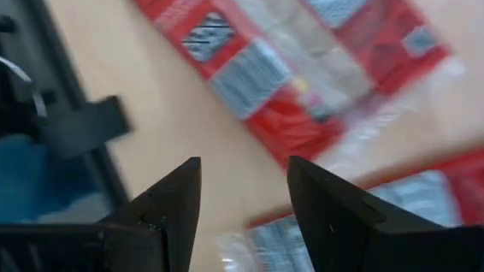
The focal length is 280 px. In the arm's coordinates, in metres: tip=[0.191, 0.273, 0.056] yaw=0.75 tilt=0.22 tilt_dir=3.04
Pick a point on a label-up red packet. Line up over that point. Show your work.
Label-up red packet: at (297, 75)
Where the gripper would land: (248, 133)
Error right in the image ≈ 0.024 m
Error up in the image ≈ 0.033 m
Image right, in the arm's axes = (cos(yaw), sin(yaw)) = (cos(0.75), sin(0.75)) = (0.732, 0.682)
Image up, in the arm's axes = (-sin(yaw), cos(yaw)) = (-0.682, 0.732)
Move = error right · image right + error up · image up = 0.024 · (0.732, 0.682) + 0.033 · (-0.682, 0.732) = (-0.005, 0.041) m
Target = tip + move = (0.191, 0.273) + (-0.005, 0.041) = (0.186, 0.314) m
Distance to move = √((-0.005)² + 0.041²) = 0.041 m
Lined up before moving (within 0.02 m)? 0.041 ≥ 0.02, so no
